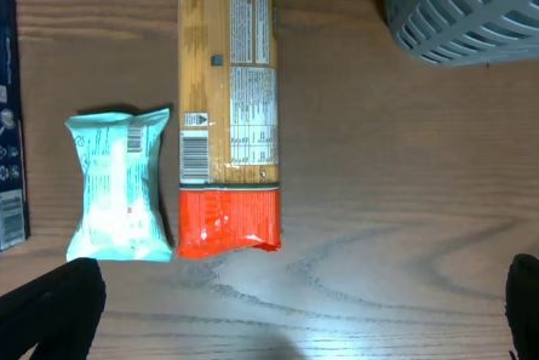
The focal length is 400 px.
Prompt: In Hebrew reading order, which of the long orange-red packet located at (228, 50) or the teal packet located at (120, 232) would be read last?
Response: The teal packet.

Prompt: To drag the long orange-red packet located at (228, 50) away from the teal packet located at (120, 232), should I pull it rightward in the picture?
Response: Yes.

